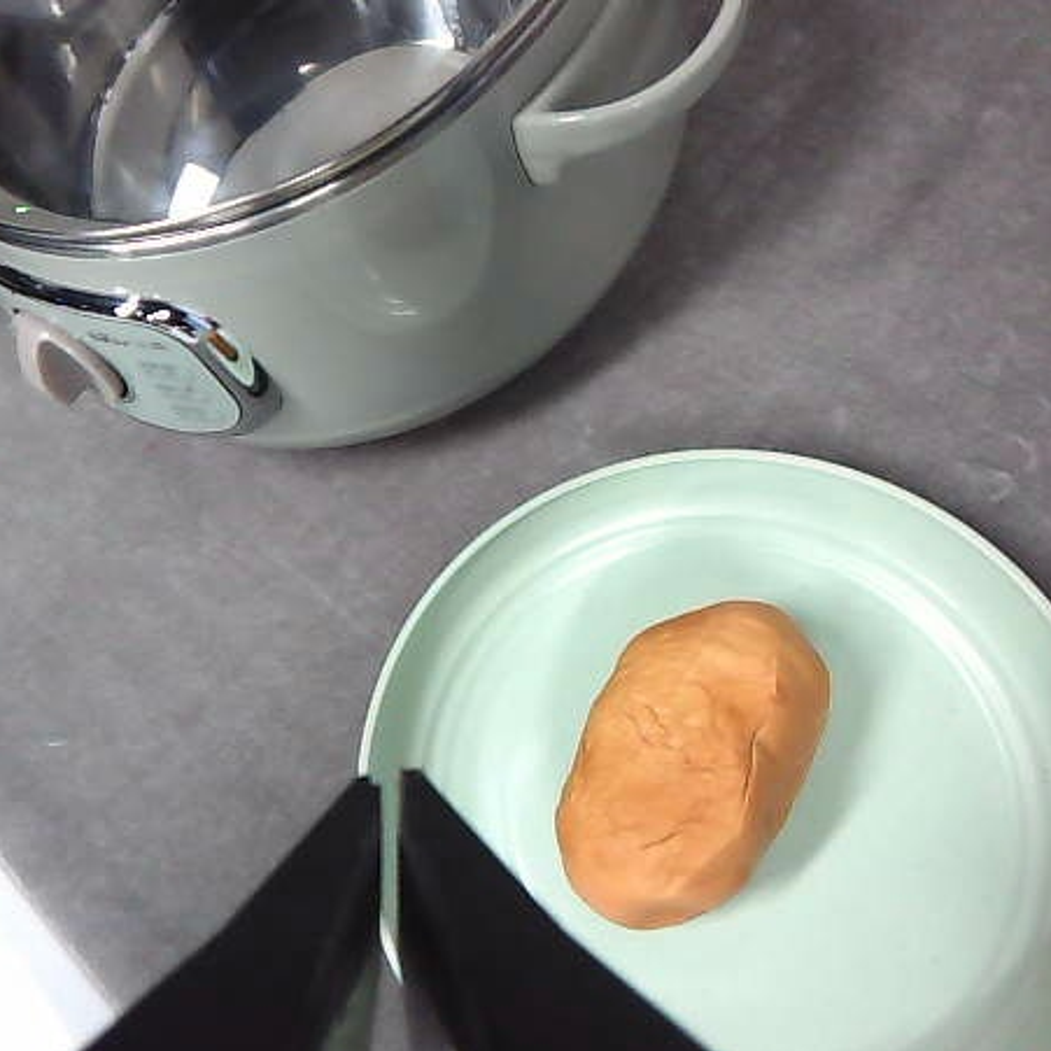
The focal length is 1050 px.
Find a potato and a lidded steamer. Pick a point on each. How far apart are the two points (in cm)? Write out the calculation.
Potato: pixel (693, 760), depth ≈ 26.1 cm
Lidded steamer: pixel (322, 306), depth ≈ 28.7 cm
Offset across the image ≈ 15.1 cm
Depth offset = 28.7 - 26.1 = 2.6 cm
Total distance = sqrt(offset across the image^2 + depth offset^2) = sqrt(15.1^2 + 2.6^2) = 15.3 cm
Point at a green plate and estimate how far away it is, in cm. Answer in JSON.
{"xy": [972, 935], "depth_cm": 27.2}
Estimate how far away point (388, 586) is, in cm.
36.4
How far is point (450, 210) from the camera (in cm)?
27.3
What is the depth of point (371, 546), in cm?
37.1
